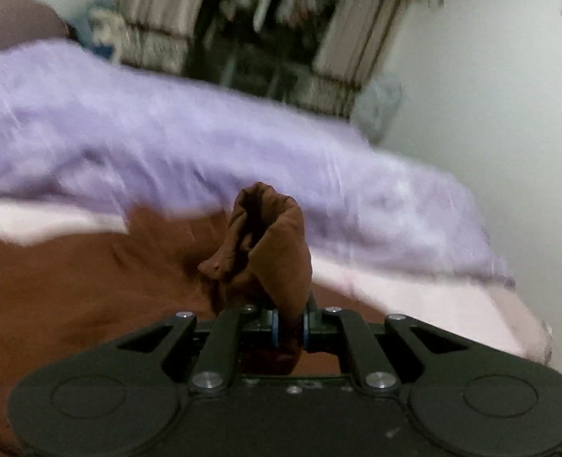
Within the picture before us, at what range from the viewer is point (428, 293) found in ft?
1.509

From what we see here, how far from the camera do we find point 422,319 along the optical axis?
397 millimetres

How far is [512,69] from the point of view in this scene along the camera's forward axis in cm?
100.7

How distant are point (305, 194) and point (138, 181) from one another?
269 millimetres

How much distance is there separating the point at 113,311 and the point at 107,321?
0.046 feet

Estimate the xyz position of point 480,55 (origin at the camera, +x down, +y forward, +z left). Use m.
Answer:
(-1.034, 1.221, -1.180)

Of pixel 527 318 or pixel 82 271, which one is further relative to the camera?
pixel 527 318

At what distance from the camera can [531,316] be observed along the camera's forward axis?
1.631ft

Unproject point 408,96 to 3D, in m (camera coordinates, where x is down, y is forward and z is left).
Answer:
(-1.005, 1.930, -0.959)

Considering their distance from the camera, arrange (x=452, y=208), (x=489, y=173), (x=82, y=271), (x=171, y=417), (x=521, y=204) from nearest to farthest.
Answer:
(x=171, y=417), (x=82, y=271), (x=452, y=208), (x=521, y=204), (x=489, y=173)

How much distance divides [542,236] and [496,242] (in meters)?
0.253

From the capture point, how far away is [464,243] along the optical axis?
1.993 feet

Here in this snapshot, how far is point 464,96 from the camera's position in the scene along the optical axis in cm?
137.6

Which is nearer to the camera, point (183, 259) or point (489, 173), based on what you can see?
point (183, 259)

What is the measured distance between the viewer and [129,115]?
55.8 cm

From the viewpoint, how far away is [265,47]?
258.6 centimetres

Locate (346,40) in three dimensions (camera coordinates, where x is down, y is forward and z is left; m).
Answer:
(-1.507, 1.976, -0.509)

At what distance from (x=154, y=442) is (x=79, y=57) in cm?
170.8

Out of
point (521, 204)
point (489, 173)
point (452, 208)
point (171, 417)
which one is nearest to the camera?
point (171, 417)

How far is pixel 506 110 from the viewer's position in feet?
3.532

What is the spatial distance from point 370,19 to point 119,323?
102.41 inches

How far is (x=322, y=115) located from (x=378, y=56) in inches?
28.95

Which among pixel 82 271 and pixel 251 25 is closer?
pixel 82 271
